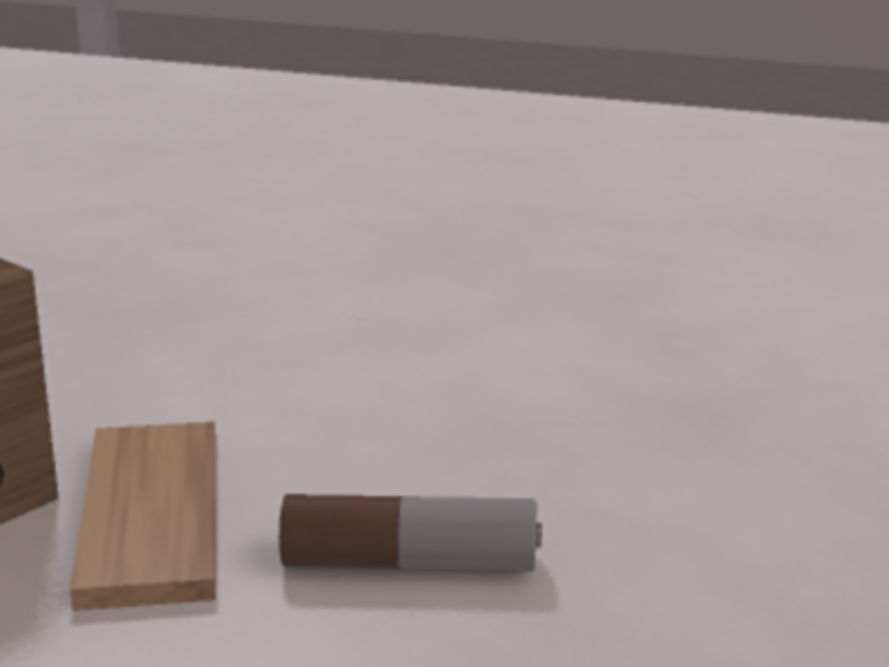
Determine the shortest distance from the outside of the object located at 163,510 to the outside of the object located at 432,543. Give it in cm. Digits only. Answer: 1.2
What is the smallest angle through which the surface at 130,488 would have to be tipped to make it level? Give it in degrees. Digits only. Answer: 0
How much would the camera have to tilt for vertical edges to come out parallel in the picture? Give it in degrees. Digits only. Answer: 23
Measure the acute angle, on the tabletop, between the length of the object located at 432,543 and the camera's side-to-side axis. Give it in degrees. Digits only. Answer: 2
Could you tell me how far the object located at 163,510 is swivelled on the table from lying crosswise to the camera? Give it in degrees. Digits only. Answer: 82
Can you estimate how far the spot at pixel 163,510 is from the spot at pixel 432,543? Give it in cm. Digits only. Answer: 5.9
